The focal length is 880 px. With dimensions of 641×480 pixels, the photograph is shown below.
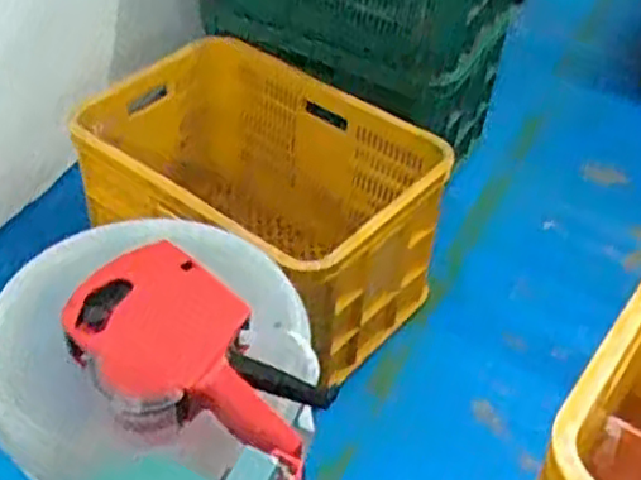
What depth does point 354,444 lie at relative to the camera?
1.294 meters

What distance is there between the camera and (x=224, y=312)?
2.240 ft

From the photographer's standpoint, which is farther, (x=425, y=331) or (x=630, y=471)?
(x=425, y=331)

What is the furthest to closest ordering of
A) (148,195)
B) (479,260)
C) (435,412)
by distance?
(479,260), (435,412), (148,195)

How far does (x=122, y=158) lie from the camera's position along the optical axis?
123.8 centimetres

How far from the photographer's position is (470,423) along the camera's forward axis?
4.473 feet

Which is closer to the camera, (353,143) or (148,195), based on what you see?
(148,195)

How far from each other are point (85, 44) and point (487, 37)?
689 mm

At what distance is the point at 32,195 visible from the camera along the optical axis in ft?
4.647

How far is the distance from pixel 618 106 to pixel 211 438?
1.313 metres

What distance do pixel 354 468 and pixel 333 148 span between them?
1.650 ft

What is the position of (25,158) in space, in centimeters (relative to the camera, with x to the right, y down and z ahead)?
(-47.3, -13.1, 140.2)

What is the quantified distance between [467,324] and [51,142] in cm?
76.9

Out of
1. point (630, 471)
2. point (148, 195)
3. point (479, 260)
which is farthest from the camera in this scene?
point (479, 260)

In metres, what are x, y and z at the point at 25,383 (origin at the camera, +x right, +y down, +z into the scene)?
(-0.223, 0.109, 0.662)

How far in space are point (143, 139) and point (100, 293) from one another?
0.839m

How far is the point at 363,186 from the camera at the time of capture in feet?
4.720

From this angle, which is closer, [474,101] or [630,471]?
[630,471]

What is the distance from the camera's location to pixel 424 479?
4.235ft

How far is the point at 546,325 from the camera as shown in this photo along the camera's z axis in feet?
4.752

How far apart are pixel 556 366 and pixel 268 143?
0.599m

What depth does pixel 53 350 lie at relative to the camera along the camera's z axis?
68.2 centimetres

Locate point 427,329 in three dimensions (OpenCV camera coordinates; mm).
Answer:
(185, 153, 1512)
